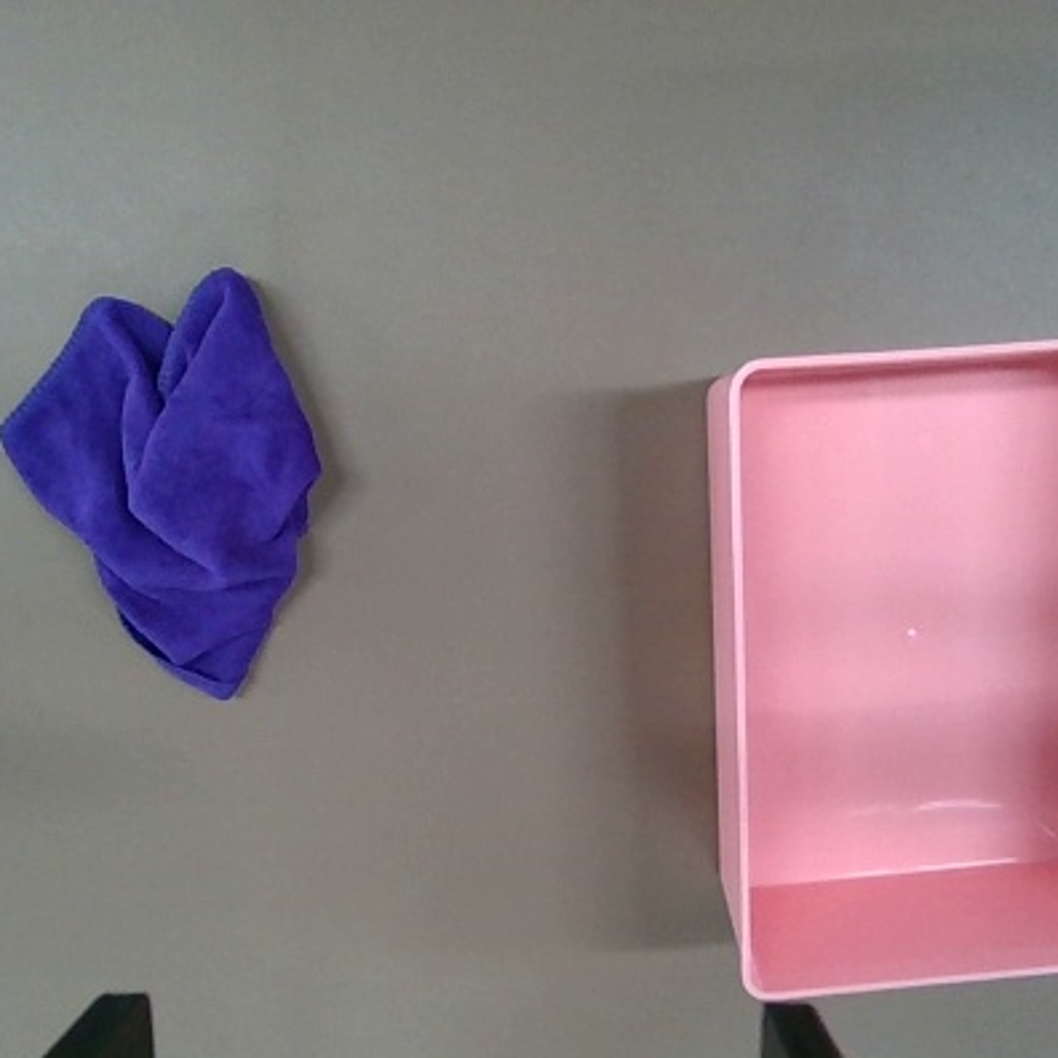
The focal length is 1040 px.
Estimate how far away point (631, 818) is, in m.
0.616
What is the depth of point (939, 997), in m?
0.657
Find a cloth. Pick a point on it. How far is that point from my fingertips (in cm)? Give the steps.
Where the fingertips would meet: at (467, 1021), depth ≈ 16.4 cm
Cloth: at (164, 442), depth ≈ 50.3 cm
Forward = object depth − fingertip depth = 50.3 − 16.4 = 33.9 cm
Right of the fingertips ≈ -17.0 cm
Down from the fingertips ≈ -15.9 cm
Straight-line distance = √(forward² + right² + down²) = √(33.9² + (-17.0)² + (-15.9)²) = 41.1 cm
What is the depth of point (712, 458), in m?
0.549
